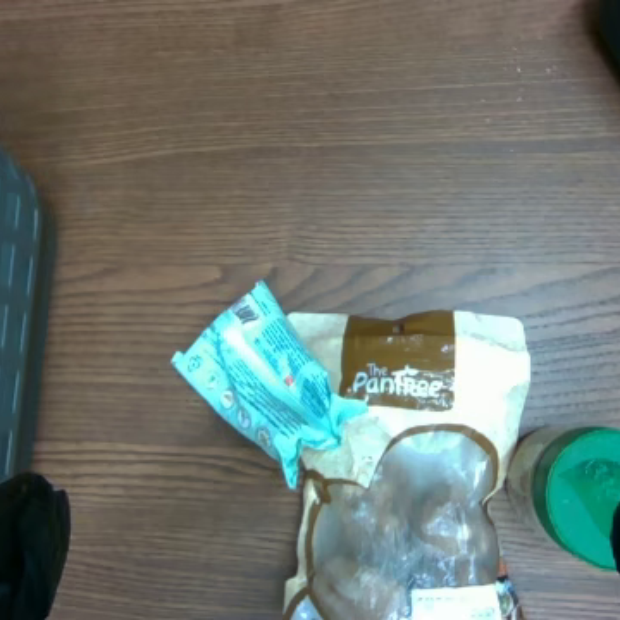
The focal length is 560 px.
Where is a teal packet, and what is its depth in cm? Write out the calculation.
Position in the image: (248, 367)
Opposite edges: (230, 424), (309, 355)
Span in the image = √((309 − 230)² + (424 − 355)²) = 105 px
Physical span ≈ 6.4 cm
Depth = focal length × physical span / span in the image = 560 × 6.4 / 105 = 34.1 cm
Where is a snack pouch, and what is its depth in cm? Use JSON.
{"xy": [398, 543], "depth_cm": 31.3}
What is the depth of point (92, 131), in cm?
42.0
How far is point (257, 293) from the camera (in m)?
0.361
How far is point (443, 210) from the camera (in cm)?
38.3
